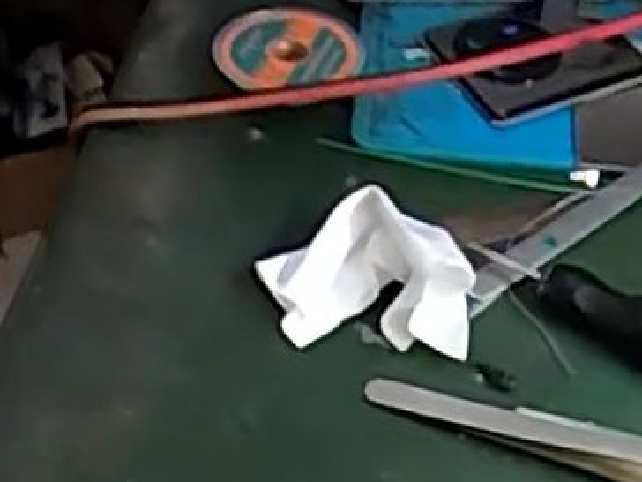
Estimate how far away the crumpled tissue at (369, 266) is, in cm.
32.7
